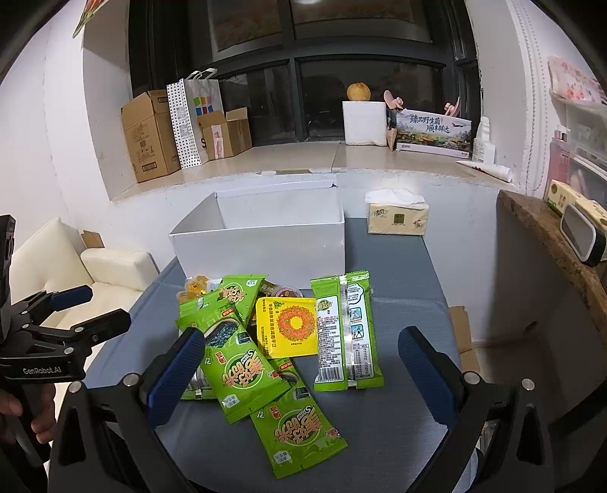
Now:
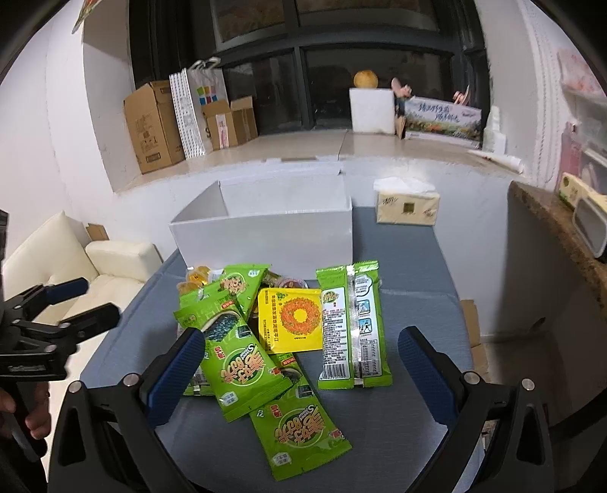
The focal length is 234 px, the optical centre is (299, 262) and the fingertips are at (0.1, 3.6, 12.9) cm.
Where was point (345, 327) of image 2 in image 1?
[339, 333]
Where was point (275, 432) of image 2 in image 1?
[275, 432]
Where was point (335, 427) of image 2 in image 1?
[331, 426]
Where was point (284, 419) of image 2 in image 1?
[283, 419]
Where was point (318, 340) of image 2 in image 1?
[313, 346]
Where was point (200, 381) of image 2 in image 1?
[202, 385]
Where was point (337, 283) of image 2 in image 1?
[330, 292]
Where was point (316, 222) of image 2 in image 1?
[310, 235]
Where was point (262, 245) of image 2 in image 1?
[258, 255]
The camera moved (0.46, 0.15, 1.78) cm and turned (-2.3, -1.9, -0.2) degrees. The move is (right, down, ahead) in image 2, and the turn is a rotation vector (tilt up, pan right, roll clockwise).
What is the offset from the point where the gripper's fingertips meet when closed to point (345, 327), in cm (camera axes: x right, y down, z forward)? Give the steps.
In image 1: (339, 333)
Lens distortion: small
With the camera's turn undone = (339, 333) rotated by (2.3, 1.9, 0.2) degrees = (346, 323)
Shift in y = 323 - 327 = -4 px, too small to triangulate
Depth by eye ~ 24.6 cm
Right of the camera ~ 5.1 cm
Down from the camera ~ 7.2 cm
From the fingertips = (right, down, depth) - fingertips = (5.1, 7.2, 24.6) - (0.1, 3.6, 12.9) = (5.0, 3.6, 11.7) cm
Between the fingers? no
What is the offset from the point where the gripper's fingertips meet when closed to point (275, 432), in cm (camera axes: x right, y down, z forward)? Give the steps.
In image 1: (275, 432)
Lens distortion: noticeable, but triangulation still works here
With the camera's turn undone = (275, 432) rotated by (2.3, 1.9, 0.2) degrees = (283, 418)
Shift in y = 418 - 432 = -14 px
Pixels from centre = 418 - 262 = 156 px
Depth = (focal length * move down - pixels from centre * move ahead) / shift = (234 * 0.15 - 156 * 1.78) / (-14) = (35.1 - 277.68) / (-14) = -242.58 / (-14) = 17.3 cm
Right of the camera ~ -2.2 cm
Down from the camera ~ 15.7 cm
From the fingertips = (right, down, depth) - fingertips = (-2.2, 15.7, 17.3) - (0.1, 3.6, 12.9) = (-2.3, 12.1, 4.4) cm
Between the fingers? no
